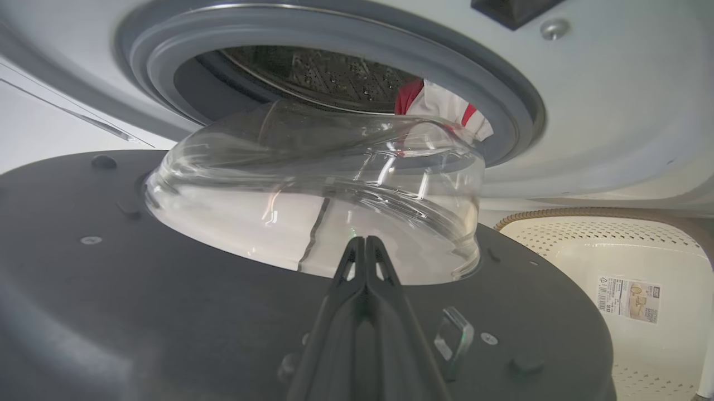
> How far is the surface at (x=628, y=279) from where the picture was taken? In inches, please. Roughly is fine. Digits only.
15
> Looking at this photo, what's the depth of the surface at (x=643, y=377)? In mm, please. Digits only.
338
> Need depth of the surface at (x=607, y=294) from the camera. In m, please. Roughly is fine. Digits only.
0.41
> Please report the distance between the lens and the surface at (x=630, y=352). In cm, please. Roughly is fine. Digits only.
36
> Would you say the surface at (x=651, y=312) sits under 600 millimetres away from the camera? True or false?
true
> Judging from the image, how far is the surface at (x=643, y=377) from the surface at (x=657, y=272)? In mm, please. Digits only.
144
